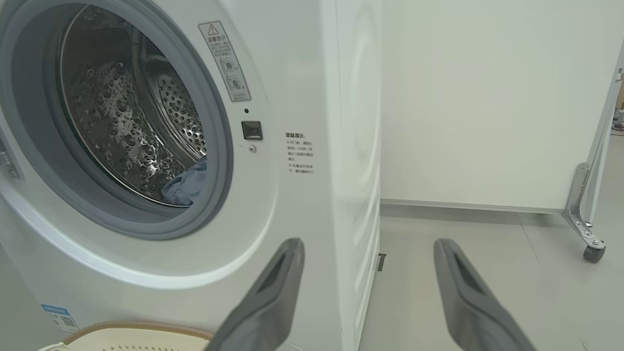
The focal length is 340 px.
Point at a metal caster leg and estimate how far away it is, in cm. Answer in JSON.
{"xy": [595, 248], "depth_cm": 83.9}
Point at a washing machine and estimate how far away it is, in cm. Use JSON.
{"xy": [161, 98], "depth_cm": 68.0}
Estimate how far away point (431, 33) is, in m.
0.83
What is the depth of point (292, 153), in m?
0.34
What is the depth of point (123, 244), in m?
0.48
